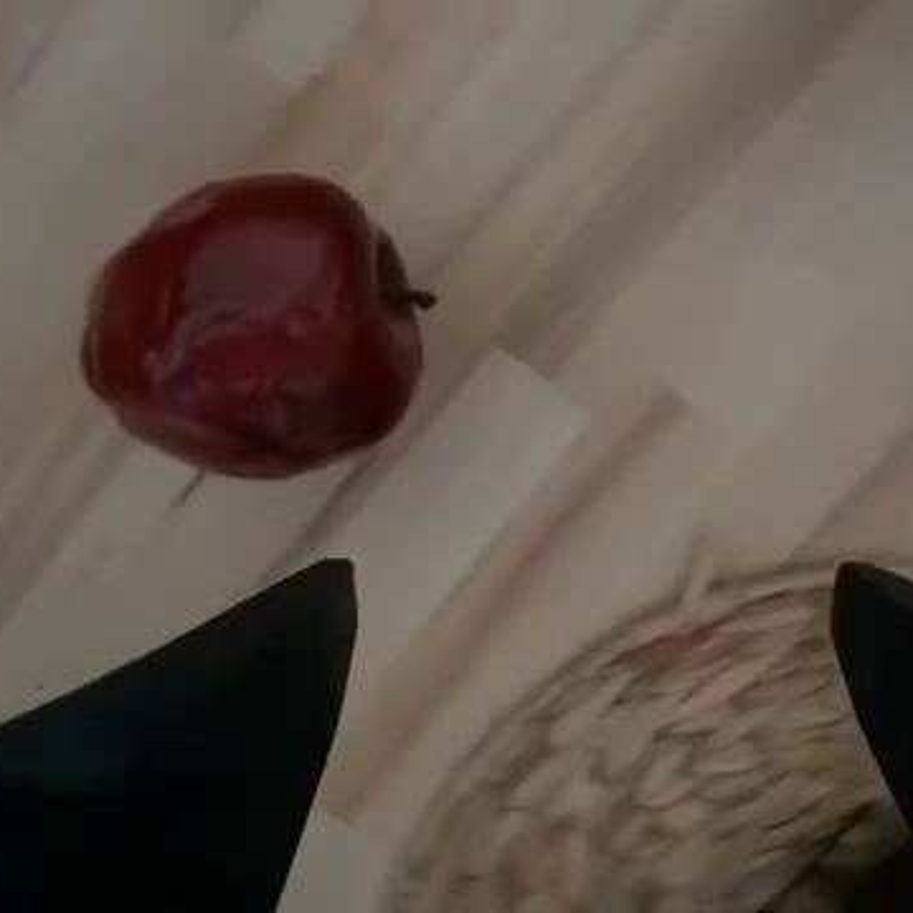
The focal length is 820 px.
Operator: Relative to my fingertips, how far to the side is the dark red apple in cm?
Robot: left: 7.8
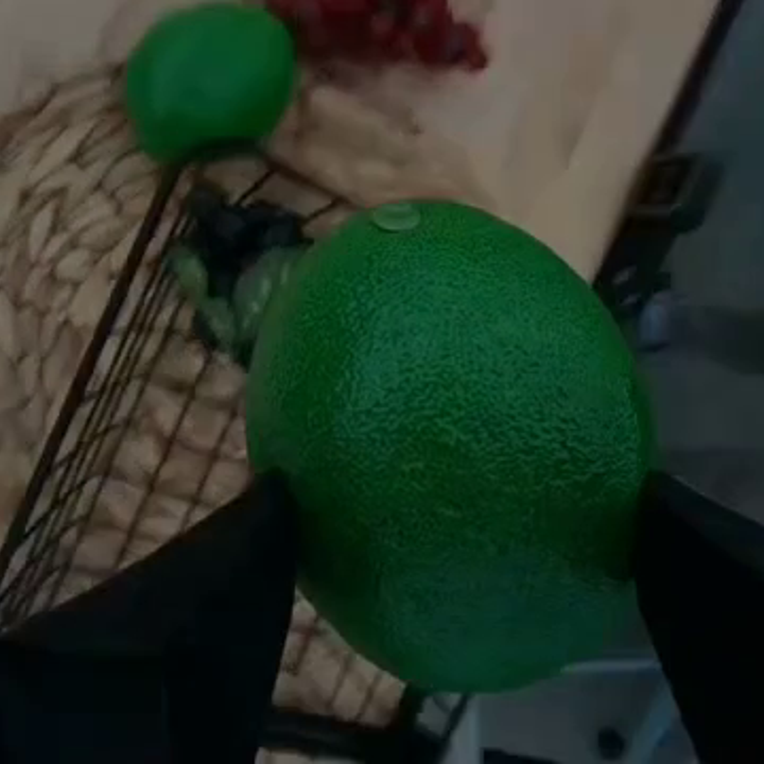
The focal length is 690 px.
Operator: Relative to my fingertips, how far to the side is the green lime in cm?
Robot: left: 0.4
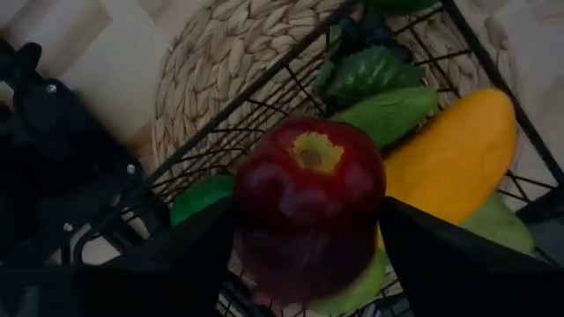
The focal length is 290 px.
Operator: Relative to my fingertips, how far to the side is the red apple located at 307,207 in cm?
Robot: left: 0.2
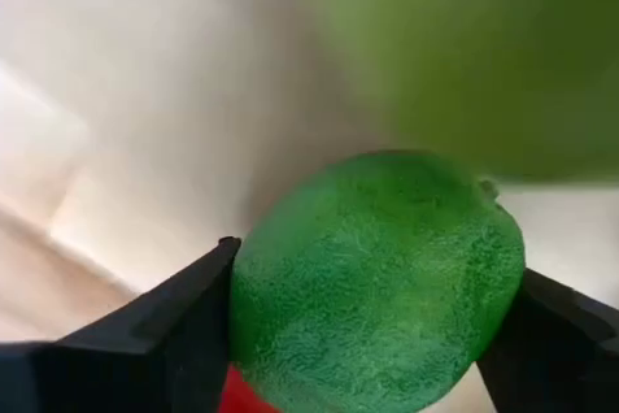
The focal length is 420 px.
Operator: Relative to my fingertips, how far to the side is the larger pale green fruit located at 523,51 in cm?
Robot: right: 3.4
